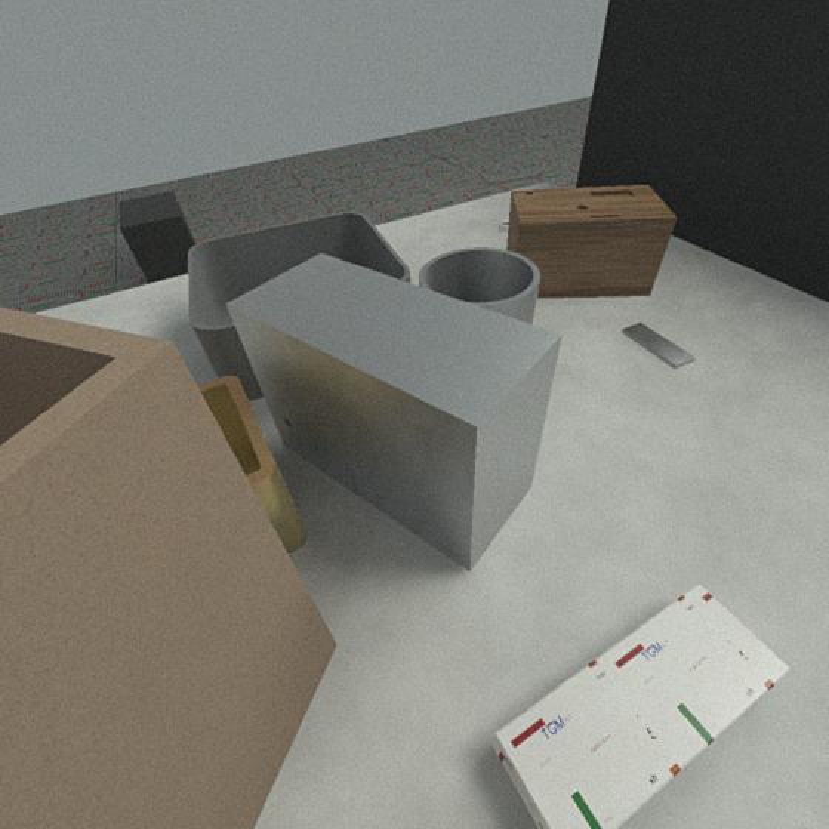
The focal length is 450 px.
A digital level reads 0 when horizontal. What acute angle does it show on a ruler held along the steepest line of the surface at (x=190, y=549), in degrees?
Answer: 90
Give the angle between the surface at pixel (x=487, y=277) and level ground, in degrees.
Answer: 89
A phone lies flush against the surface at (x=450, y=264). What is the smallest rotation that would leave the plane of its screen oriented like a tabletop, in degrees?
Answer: 89
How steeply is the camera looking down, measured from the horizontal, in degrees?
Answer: 45
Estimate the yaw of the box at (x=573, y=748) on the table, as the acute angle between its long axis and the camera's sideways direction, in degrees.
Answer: 29
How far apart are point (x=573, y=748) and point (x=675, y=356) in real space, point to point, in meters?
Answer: 0.32
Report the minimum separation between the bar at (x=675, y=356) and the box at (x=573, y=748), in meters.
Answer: 0.21
